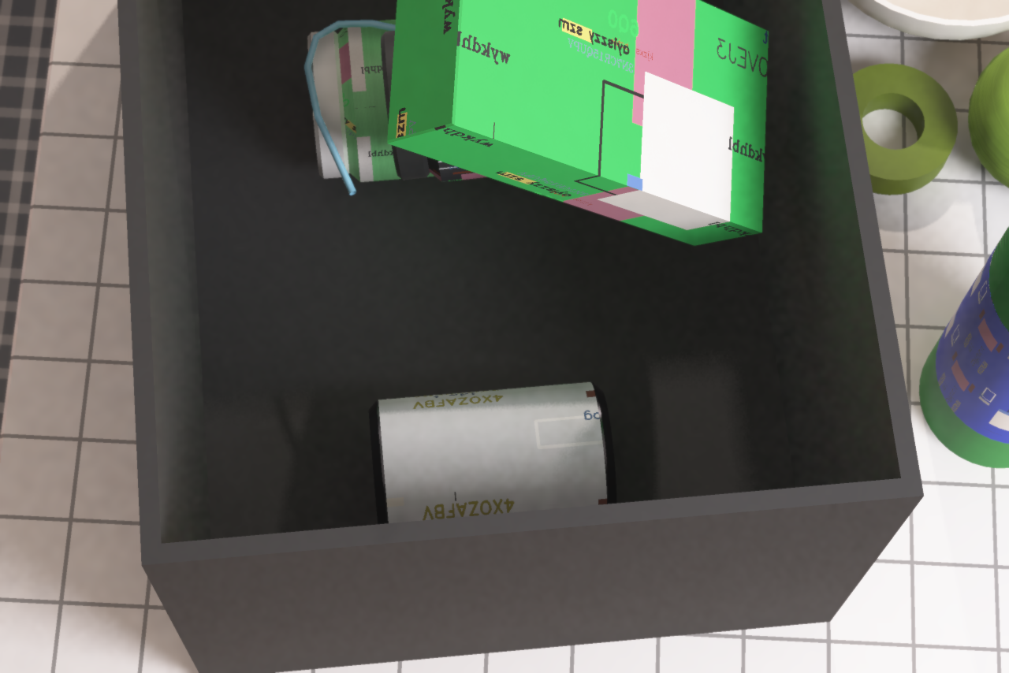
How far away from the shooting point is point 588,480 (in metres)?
1.00

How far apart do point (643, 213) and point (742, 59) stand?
0.08 metres

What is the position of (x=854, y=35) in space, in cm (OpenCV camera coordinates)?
(18.5, -15.9, 116.0)

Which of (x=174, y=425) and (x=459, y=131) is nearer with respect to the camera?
(x=459, y=131)

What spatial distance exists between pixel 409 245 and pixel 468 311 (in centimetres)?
4.7

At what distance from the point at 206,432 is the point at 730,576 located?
28.2 cm

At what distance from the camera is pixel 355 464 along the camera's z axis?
1069 millimetres

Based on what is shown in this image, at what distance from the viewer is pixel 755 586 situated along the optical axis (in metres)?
0.96

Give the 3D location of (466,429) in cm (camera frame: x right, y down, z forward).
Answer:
(-1.7, 4.2, 100.0)

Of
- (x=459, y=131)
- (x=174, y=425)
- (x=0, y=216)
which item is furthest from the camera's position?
(x=0, y=216)

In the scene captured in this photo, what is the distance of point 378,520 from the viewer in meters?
1.00

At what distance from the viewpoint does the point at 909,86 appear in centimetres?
112.9

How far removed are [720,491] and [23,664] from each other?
0.34 metres

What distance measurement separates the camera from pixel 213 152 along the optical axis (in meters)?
1.12

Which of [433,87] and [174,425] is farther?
[174,425]

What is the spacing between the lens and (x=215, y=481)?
1.06 m

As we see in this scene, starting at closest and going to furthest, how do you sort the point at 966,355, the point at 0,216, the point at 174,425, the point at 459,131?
1. the point at 459,131
2. the point at 174,425
3. the point at 966,355
4. the point at 0,216

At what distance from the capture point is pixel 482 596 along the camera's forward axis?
93.1 centimetres

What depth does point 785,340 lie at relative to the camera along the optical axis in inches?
41.87

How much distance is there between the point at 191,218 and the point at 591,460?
9.87 inches

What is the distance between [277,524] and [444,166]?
0.650ft

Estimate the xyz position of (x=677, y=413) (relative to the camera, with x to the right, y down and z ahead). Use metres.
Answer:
(0.085, 0.038, 1.082)
